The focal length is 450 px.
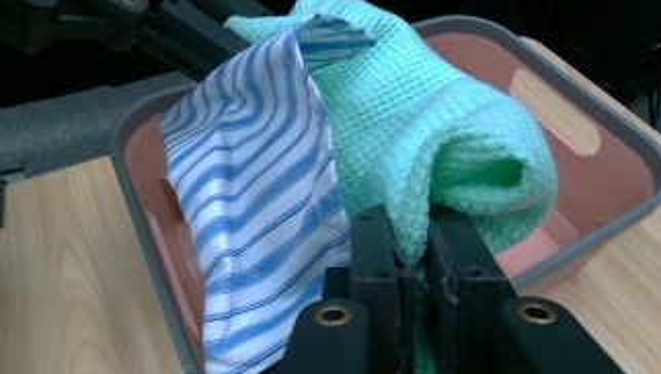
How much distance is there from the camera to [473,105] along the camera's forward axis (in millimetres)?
108

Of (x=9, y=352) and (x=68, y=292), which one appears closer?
(x=9, y=352)

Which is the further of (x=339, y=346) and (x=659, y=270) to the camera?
(x=659, y=270)

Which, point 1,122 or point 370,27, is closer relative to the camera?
point 370,27

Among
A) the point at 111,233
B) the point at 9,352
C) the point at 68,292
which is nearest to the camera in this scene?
the point at 9,352

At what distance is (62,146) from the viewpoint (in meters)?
1.347

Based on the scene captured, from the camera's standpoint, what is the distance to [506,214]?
112 millimetres

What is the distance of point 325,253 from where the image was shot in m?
0.117

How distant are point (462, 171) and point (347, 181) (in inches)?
1.56

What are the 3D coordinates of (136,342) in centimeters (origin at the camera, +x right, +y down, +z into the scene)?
(-11.2, 9.0, 26.3)

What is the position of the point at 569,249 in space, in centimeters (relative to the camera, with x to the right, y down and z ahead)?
(11.1, 2.9, 19.6)

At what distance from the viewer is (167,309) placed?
18.0cm

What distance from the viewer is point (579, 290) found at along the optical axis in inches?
10.96

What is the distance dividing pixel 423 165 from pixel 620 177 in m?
0.231

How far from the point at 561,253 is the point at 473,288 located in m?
0.147

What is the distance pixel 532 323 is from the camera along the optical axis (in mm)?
64

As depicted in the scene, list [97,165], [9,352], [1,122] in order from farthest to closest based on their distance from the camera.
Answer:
[1,122] > [97,165] > [9,352]

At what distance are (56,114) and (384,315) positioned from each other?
1615 mm

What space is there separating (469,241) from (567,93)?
24.8 cm

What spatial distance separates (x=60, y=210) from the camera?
1.073 feet

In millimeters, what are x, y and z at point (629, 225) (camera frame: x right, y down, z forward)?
(150, 19, 210)

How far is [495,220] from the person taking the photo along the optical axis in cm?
11.4

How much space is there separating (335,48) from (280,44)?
0.112 feet
